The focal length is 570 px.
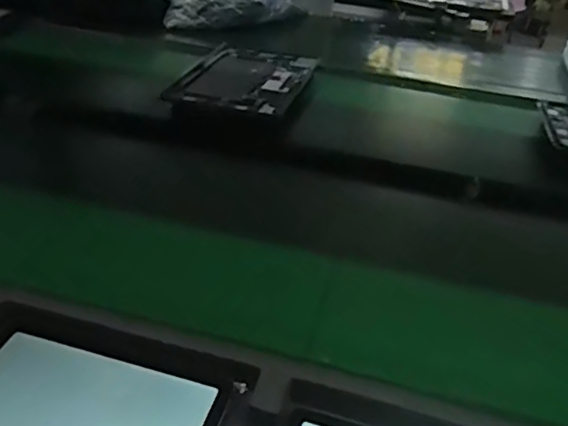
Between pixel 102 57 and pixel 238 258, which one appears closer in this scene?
pixel 238 258

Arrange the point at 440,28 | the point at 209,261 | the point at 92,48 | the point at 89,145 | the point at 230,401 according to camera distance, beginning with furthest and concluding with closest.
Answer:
the point at 440,28, the point at 92,48, the point at 89,145, the point at 209,261, the point at 230,401

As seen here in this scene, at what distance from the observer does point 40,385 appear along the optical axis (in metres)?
0.822

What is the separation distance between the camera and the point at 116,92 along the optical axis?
1.081m

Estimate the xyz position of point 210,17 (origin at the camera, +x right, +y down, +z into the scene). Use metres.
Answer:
(-0.139, -0.372, 1.092)

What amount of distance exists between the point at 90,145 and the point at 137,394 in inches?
15.58

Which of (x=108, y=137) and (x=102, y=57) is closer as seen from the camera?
(x=108, y=137)

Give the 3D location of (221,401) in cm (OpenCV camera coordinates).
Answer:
(-3.9, 11.7, 35.6)

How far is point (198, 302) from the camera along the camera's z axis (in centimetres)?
65.2

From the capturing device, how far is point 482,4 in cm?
128.0

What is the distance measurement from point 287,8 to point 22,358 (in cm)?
82.0

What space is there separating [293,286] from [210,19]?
0.648m

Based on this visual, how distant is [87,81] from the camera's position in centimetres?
106.4

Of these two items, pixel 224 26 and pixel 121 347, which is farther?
pixel 224 26

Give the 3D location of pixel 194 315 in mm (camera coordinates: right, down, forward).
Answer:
(-101, 116, 649)

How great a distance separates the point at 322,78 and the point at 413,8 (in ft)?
1.602

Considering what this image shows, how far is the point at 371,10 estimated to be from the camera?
4.424 feet

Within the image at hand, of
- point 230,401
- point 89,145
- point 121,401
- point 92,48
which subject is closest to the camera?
point 230,401

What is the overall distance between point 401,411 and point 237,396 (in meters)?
0.103

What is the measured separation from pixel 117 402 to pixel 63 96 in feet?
1.768

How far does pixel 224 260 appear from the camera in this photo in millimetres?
663

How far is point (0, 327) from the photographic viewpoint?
373mm

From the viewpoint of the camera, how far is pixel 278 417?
1.145 ft
